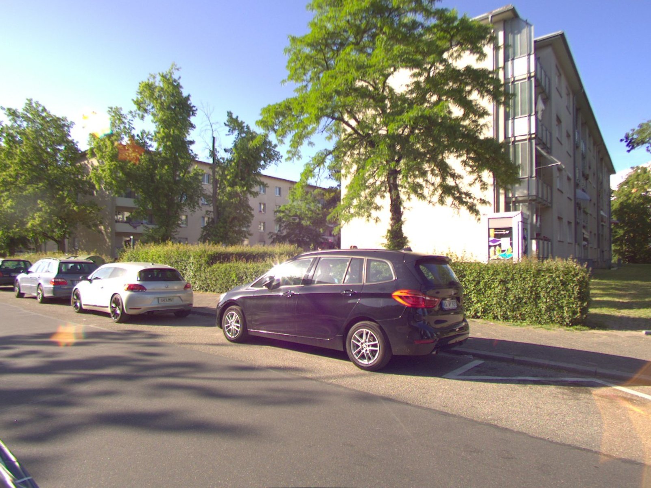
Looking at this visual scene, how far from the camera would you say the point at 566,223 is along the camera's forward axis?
23.4 m

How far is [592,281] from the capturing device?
8189 mm

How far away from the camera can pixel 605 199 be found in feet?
153

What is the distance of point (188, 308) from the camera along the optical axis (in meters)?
9.75

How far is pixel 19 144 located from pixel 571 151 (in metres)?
45.7

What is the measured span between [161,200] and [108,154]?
5.93 m

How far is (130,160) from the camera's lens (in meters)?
37.1

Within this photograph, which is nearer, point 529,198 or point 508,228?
point 508,228

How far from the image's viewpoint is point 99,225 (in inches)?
1548

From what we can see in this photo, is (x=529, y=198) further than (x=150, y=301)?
Yes

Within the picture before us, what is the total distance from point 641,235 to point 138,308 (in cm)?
8548

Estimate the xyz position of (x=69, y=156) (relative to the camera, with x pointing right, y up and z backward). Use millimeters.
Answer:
(-25998, 8609, -40297)

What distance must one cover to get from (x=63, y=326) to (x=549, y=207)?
2097 centimetres

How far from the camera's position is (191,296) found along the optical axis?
994cm

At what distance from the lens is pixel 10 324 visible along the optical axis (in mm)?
8813

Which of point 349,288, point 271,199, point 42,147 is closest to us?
point 349,288

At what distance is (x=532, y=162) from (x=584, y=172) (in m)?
15.9

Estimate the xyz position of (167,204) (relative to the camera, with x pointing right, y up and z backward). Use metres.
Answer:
(-15.02, 3.61, -38.01)

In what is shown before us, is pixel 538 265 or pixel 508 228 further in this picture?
pixel 508 228

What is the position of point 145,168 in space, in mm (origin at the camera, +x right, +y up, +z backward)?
(-16161, 6513, -35739)

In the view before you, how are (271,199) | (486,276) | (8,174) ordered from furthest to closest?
(271,199), (8,174), (486,276)

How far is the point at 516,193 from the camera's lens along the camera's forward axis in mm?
18295

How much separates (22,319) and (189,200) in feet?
114
